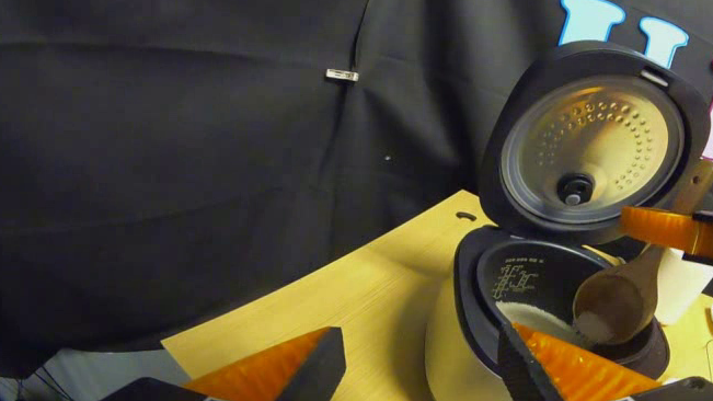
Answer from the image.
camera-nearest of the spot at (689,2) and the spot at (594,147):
the spot at (594,147)
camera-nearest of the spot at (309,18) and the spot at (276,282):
the spot at (309,18)
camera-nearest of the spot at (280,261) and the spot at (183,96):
the spot at (183,96)
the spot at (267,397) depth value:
92 millimetres
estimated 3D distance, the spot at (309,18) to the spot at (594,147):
717 millimetres
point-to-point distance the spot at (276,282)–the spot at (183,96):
697 millimetres
